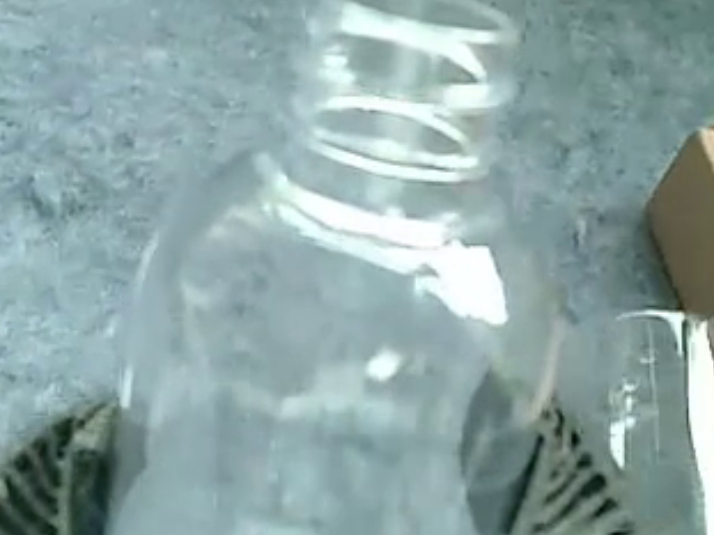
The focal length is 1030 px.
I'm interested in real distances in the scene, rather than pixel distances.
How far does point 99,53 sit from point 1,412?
117mm

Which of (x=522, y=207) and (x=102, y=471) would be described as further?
(x=522, y=207)

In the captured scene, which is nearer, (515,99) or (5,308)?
(5,308)

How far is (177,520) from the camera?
107 millimetres

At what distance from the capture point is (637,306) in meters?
0.30

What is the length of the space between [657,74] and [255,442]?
273 millimetres

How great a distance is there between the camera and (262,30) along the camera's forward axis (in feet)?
1.07

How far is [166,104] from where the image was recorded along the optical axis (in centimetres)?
30.5

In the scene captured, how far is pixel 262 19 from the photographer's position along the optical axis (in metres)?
0.33

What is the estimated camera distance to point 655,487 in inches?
9.27

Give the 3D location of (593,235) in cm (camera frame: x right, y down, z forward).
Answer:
(6.9, -1.0, 30.5)

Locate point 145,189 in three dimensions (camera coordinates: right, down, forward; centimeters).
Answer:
(-6.0, -2.2, 28.9)

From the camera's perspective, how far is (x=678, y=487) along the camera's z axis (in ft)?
0.77

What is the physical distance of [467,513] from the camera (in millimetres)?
112

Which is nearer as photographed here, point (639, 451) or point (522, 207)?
point (639, 451)

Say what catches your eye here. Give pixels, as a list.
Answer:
- bottles [329, 375]

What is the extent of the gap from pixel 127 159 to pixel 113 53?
40 mm

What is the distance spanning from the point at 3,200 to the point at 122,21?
7.4 cm
